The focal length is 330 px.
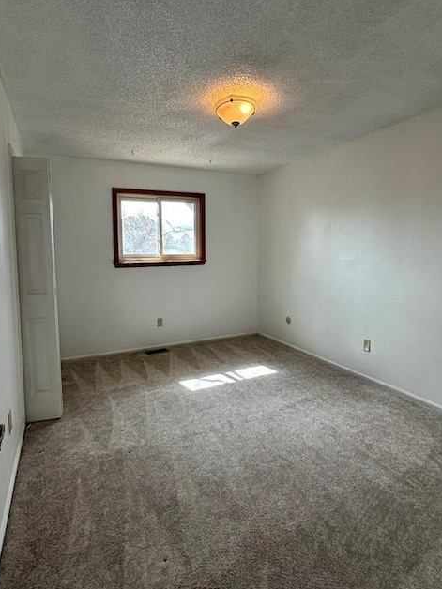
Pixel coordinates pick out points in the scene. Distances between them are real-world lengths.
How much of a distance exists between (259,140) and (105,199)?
77.8 inches

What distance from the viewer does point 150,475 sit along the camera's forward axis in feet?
6.60

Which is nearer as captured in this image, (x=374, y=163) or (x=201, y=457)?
(x=201, y=457)

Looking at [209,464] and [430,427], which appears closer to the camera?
[209,464]

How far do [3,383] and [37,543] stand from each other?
0.78 m

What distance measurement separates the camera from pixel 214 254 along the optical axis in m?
4.71

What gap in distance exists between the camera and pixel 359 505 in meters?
1.83

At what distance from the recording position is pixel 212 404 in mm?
2891

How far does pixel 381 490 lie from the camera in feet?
6.37

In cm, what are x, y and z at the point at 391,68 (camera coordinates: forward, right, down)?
(199, 105, -140)

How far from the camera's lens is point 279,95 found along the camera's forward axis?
2304 mm

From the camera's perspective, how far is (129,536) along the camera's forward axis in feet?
5.26

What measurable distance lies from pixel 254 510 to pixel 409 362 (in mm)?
2023

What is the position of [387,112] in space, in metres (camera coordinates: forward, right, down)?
(2.65, 1.35, -1.50)

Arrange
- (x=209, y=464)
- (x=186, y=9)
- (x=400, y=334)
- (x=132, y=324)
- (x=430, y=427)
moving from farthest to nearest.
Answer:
1. (x=132, y=324)
2. (x=400, y=334)
3. (x=430, y=427)
4. (x=209, y=464)
5. (x=186, y=9)

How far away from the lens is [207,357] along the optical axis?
4087 mm

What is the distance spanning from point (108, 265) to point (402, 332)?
3297mm

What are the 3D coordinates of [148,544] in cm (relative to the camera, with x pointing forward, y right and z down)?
(157, -33, 113)

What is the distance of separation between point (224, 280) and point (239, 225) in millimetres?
852

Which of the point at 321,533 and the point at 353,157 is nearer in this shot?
the point at 321,533

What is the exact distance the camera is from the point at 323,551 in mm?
1562

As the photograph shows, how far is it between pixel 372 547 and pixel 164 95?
9.39 ft

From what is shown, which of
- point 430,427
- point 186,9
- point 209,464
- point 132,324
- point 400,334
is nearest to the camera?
point 186,9
